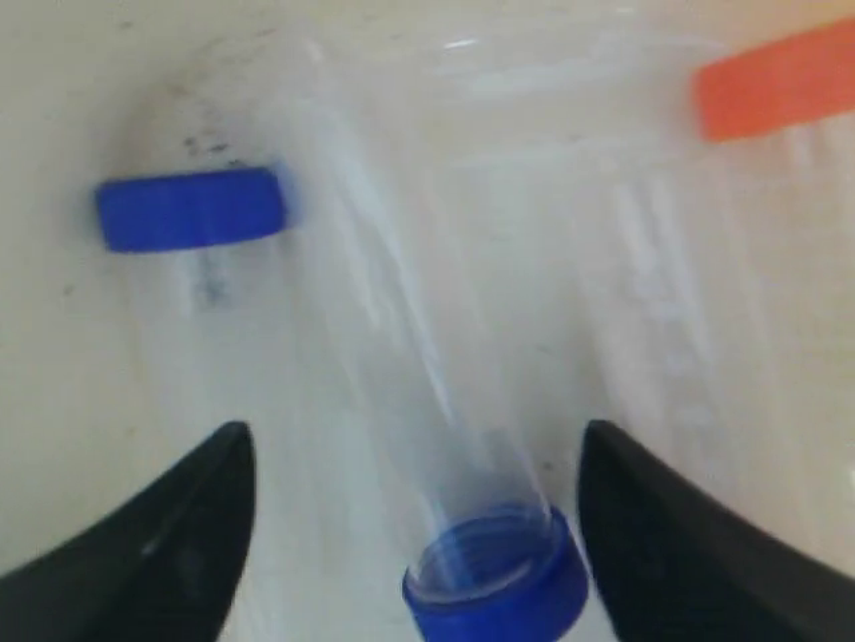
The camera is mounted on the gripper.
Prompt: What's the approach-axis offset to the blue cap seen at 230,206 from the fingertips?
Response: 0.7 inches

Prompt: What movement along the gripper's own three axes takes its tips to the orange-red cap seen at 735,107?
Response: 2.1 inches to the right, 2.4 inches up, 0.5 inches forward

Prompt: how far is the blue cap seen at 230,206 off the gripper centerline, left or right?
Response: 1.4 inches to the left

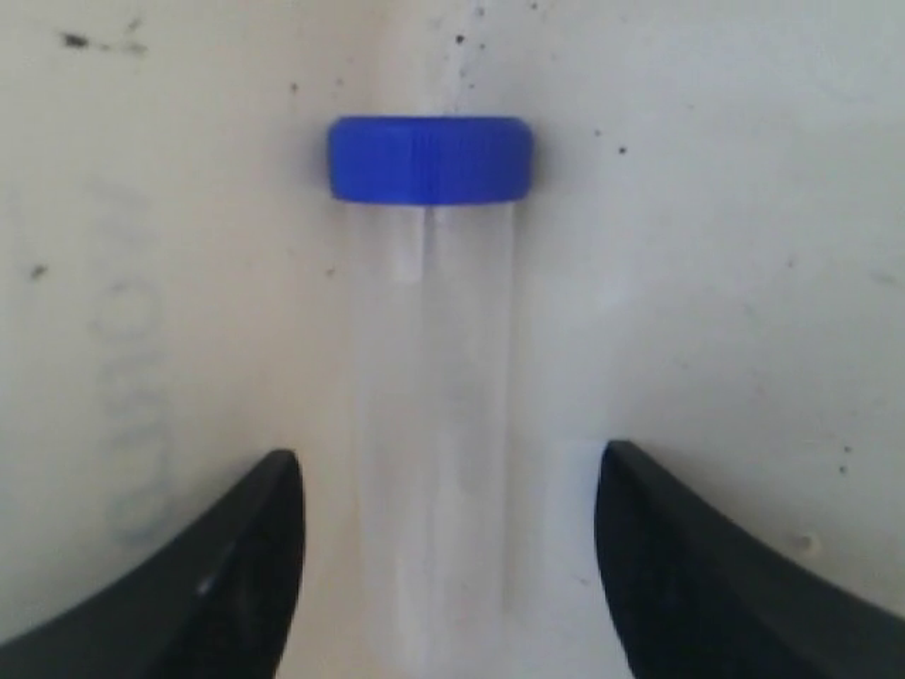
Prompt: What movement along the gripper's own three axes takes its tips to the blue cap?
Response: 0.3 inches to the left, 2.2 inches up, 0.1 inches back

